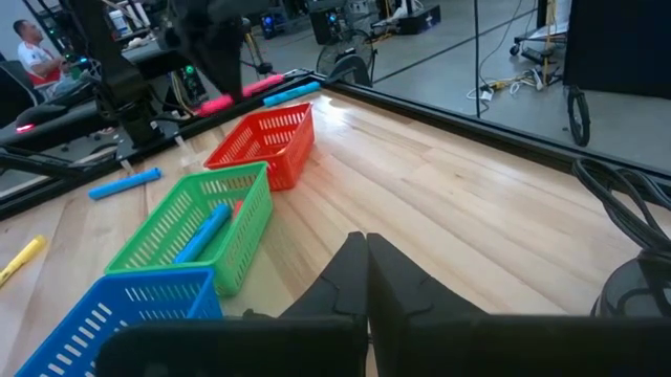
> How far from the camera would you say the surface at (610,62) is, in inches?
About 73.7 in.
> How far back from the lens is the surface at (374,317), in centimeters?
The depth is 8.4 cm.
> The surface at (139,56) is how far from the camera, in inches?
Depth: 34.5 in.
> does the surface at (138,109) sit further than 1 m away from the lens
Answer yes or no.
No
